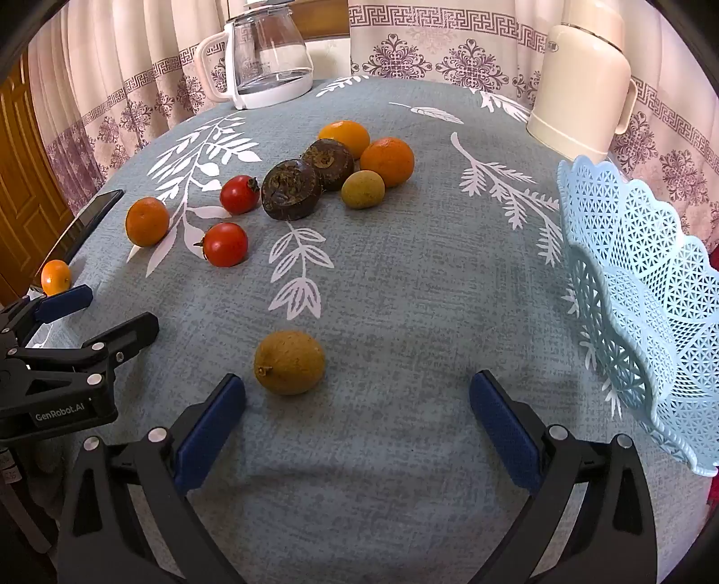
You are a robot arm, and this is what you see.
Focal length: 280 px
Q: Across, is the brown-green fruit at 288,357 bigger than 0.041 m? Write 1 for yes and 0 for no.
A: 0
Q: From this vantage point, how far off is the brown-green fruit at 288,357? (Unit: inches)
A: 3.9 in
